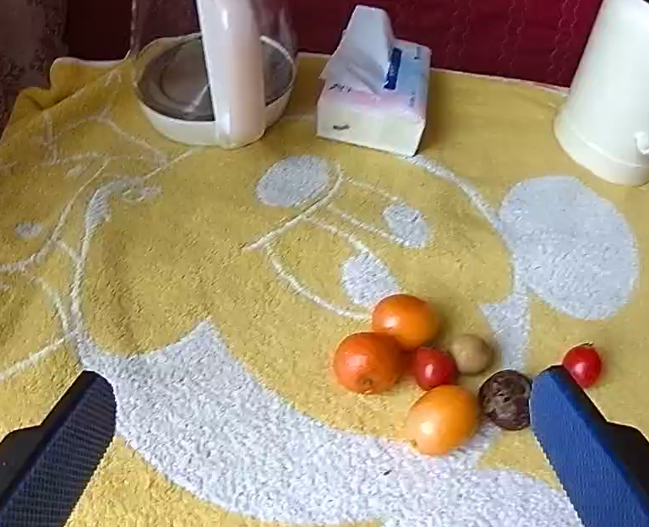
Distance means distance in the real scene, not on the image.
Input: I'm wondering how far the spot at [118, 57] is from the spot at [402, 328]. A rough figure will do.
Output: 92 cm
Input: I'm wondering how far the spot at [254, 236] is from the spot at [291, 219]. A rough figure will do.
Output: 3 cm
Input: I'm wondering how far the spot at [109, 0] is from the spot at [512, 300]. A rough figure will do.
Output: 94 cm
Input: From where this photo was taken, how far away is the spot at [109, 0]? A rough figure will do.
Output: 88 cm
